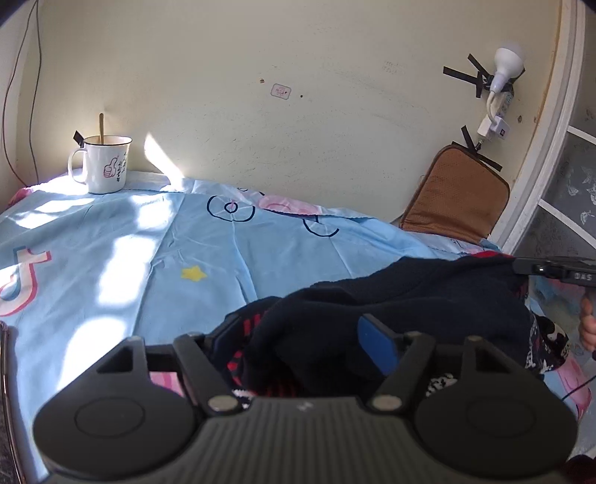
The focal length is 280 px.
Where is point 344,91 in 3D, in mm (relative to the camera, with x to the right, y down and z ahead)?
(76, -306, 449)

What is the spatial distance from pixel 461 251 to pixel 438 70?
0.43 meters

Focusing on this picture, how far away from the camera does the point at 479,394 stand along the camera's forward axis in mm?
55

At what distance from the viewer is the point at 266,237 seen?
0.39 metres

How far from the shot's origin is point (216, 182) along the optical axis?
1.635 ft

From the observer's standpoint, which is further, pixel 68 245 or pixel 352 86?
pixel 352 86

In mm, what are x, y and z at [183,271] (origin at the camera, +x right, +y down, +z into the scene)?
(-127, 17, 274)

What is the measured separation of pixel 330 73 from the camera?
1.395 feet

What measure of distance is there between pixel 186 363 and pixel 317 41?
520 mm

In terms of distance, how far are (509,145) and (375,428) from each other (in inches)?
33.52

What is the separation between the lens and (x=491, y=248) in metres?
0.67

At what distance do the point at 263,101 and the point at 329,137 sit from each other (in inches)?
5.59

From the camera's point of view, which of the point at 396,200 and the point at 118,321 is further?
the point at 396,200

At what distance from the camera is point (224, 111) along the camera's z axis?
1.403 feet

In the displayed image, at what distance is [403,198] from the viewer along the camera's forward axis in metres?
0.61

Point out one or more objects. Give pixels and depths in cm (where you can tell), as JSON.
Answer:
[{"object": "light blue cartoon bedsheet", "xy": [186, 242], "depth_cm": 31.9}, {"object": "brown cushion", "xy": [458, 194], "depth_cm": 60.9}, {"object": "white mug", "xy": [106, 164], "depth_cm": 33.5}, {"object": "dark navy garment", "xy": [410, 294]}]

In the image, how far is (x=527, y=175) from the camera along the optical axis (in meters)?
0.61

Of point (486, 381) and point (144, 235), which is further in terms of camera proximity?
point (144, 235)
